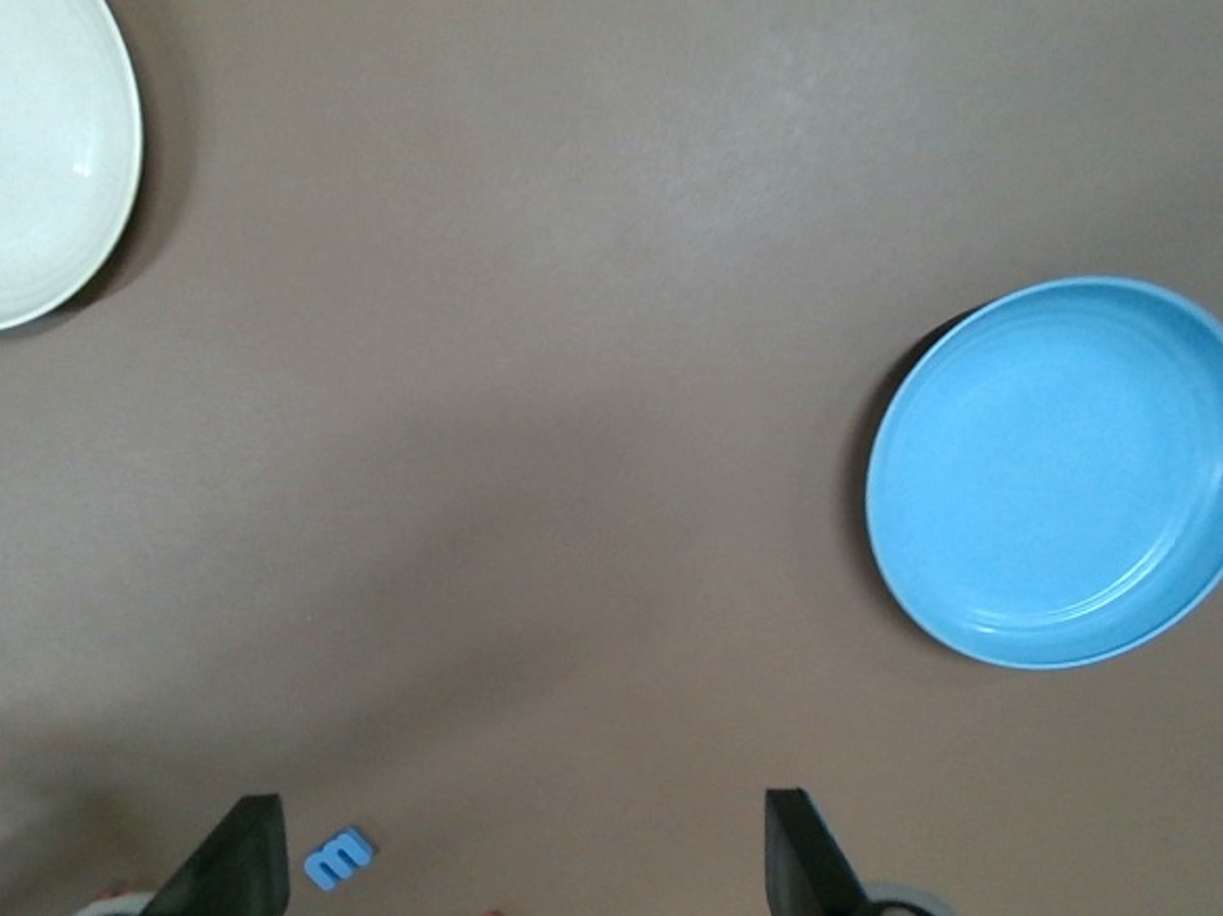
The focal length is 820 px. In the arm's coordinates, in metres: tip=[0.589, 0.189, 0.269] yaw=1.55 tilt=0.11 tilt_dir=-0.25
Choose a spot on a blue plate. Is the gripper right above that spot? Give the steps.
Blue plate: at (1060, 473)
Going straight down, the gripper lands at: (567, 508)
Gap right in the image ≈ 0.256 m
Gap up in the image ≈ 0.017 m
Image right, in the arm's axes = (cos(yaw), sin(yaw)) = (cos(1.55), sin(1.55)) = (0.021, 1.000)
Image up, in the arm's axes = (-sin(yaw), cos(yaw)) = (-1.000, 0.021)
Move = gap right × image right + gap up × image up = 0.256 × (0.021, 1.000) + 0.017 × (-1.000, 0.021) = (-0.012, 0.256) m
New position = tip + move = (0.589, 0.189) + (-0.012, 0.256) = (0.577, 0.445) m
Length of the move = √((-0.012)² + 0.256²) = 0.256 m
Lined up (within 0.02 m)? 0.256 ≥ 0.02, so no
